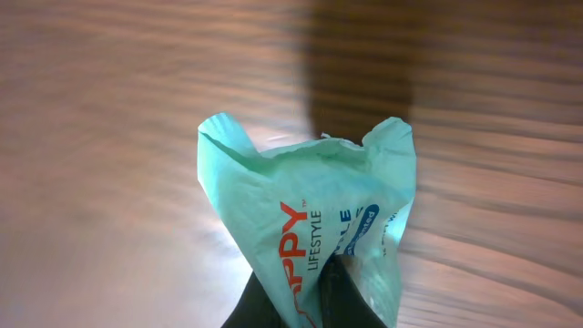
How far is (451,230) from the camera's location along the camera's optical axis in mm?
129

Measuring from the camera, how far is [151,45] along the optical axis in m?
0.134

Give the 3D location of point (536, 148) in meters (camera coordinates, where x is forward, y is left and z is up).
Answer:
(0.110, -0.093, 0.005)

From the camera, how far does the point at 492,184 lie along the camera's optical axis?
118mm

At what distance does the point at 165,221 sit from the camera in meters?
0.169

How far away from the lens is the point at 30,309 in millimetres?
241

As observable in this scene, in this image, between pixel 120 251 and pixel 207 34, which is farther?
pixel 120 251

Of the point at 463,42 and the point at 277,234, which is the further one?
the point at 463,42

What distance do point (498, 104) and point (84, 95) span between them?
19.0cm

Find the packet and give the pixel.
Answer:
(305,205)

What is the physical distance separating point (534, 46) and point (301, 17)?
0.268ft

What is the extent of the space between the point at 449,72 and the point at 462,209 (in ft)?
0.188

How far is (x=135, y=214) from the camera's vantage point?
6.83 inches

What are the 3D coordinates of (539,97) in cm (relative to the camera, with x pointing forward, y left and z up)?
(10.4, -8.9, 2.3)

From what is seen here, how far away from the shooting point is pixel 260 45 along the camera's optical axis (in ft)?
0.400

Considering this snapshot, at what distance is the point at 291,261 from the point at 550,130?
0.108m

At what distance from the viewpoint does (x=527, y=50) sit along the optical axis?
0.329 feet

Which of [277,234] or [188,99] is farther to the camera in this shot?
[188,99]
